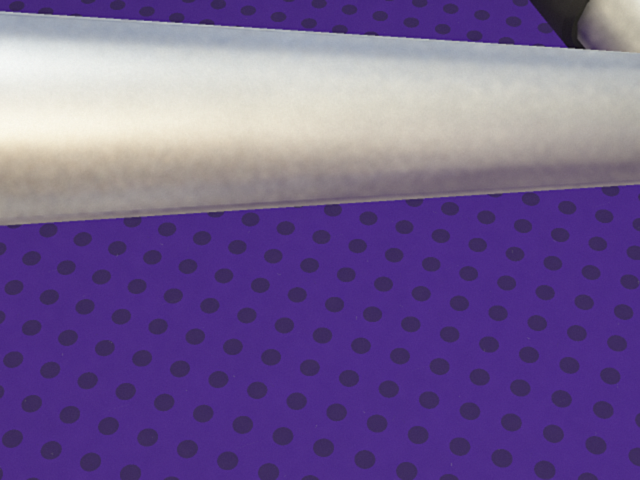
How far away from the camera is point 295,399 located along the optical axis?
1511 millimetres

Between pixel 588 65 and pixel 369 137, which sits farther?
pixel 588 65

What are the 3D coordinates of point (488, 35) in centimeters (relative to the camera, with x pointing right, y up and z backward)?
(26.7, 32.4, -193.4)

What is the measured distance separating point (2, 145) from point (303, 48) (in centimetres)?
9.4

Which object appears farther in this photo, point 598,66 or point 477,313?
point 477,313

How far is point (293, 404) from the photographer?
1.506 metres

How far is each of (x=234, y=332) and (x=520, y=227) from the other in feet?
1.391

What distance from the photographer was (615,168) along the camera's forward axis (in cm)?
41.5

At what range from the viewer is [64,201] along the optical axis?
0.273 meters

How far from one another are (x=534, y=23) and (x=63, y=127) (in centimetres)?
176.5

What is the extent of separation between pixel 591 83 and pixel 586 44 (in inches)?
5.34

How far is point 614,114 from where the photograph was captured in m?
0.400

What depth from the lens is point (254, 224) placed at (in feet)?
5.544

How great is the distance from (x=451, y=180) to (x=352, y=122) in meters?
0.053

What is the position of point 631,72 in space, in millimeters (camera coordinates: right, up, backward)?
(106, 57, -414)

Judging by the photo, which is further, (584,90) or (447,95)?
(584,90)

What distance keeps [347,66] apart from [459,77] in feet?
0.144

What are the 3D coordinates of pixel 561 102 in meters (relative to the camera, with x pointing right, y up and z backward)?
(0.075, 0.043, -0.381)

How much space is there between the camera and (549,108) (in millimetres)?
377

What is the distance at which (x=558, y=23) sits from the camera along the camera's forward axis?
525 millimetres

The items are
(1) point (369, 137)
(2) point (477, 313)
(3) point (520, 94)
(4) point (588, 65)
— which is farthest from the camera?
(2) point (477, 313)

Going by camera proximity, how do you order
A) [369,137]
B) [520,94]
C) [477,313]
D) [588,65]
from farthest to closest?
[477,313], [588,65], [520,94], [369,137]

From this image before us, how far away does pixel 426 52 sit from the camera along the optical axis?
35.1cm
